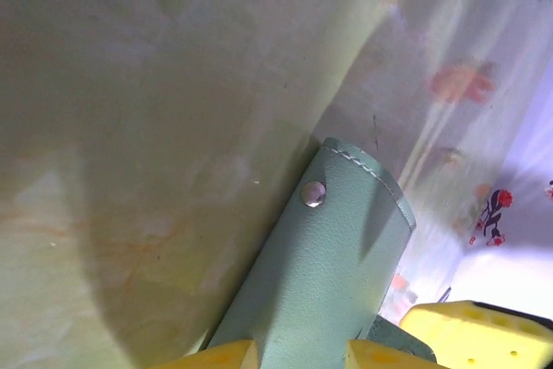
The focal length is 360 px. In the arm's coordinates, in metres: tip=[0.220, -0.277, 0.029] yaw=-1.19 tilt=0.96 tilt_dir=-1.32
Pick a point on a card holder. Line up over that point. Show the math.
Card holder: pixel (313, 277)
Where the gripper would land: (293, 330)
Gap right in the image: about 0.010 m
Gap up in the image: about 0.012 m
Image right, in the arm's axes = (cos(yaw), sin(yaw)) = (cos(-1.19), sin(-1.19)) = (0.372, -0.928)
Image up, in the arm's axes = (-sin(yaw), cos(yaw)) = (0.928, 0.372)
Move = gap right * image right + gap up * image up = 0.010 * (0.372, -0.928) + 0.012 * (0.928, 0.372) = (0.015, -0.005) m
New position = tip + move = (0.220, -0.277) + (0.015, -0.005) = (0.235, -0.282) m
Distance to move = sqrt(0.015^2 + (-0.005)^2) = 0.016 m
Lined up already (within 0.02 m)? 0.016 < 0.02, so yes
